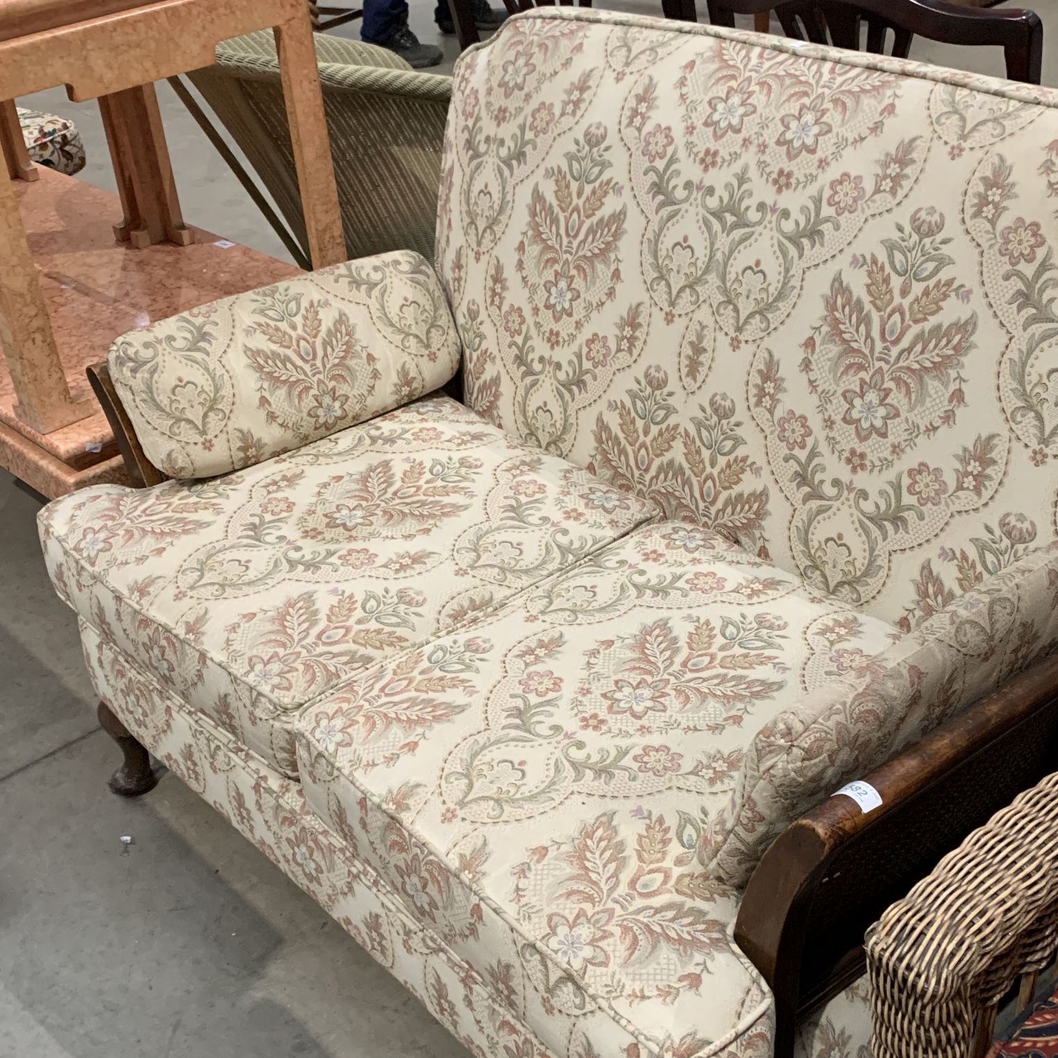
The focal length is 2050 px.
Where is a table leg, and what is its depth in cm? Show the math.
Position in the image: (310, 139)
Edge pixels: (291, 13), (328, 264)
Size in the image = √((328 - 291)² + (264 - 13)²) = 254 px
Actual size ≈ 36.1 cm
Distance = focal length × actual size / size in the image = 2050 × 36.1 / 254 = 291.4 cm
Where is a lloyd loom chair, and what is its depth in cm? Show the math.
Position in the image: (358, 133)
Edge pixels: (192, 72), (437, 189)
Size in the image = √((437 - 192)² + (189 - 72)²) = 272 px
Actual size ≈ 42.0 cm
Distance = focal length × actual size / size in the image = 2050 × 42.0 / 272 = 316.5 cm
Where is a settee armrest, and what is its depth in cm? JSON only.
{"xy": [927, 809], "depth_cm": 204.8}
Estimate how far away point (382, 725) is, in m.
2.227
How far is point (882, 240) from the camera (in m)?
2.260
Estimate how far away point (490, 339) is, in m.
2.726
